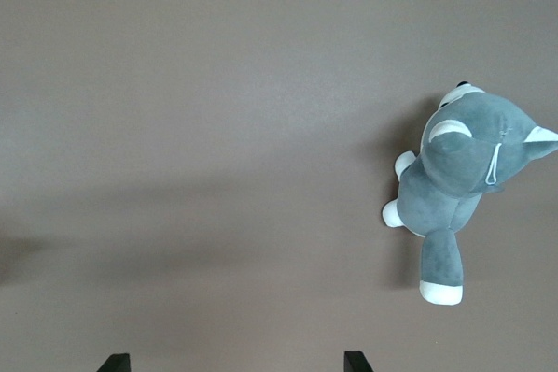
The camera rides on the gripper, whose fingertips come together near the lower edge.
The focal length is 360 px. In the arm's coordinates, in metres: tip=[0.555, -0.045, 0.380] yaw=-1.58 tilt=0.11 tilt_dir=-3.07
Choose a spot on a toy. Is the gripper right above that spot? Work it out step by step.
Toy: pixel (480, 139)
Going straight down, the gripper lands at: (249, 209)
Gap right in the image: about 0.245 m
Gap up in the image: about 0.097 m
Image right, in the arm's axes = (cos(yaw), sin(yaw)) = (cos(-1.58), sin(-1.58)) = (-0.009, -1.000)
Image up, in the arm's axes = (-sin(yaw), cos(yaw)) = (1.000, -0.009)
Move = gap right * image right + gap up * image up = 0.245 * (-0.009, -1.000) + 0.097 * (1.000, -0.009) = (0.095, -0.246) m
Goal = tip + move = (0.555, -0.045) + (0.095, -0.246) = (0.650, -0.291) m
Length of the move = sqrt(0.095^2 + (-0.246)^2) = 0.264 m
Lined up (within 0.02 m)? 0.264 >= 0.02, so no
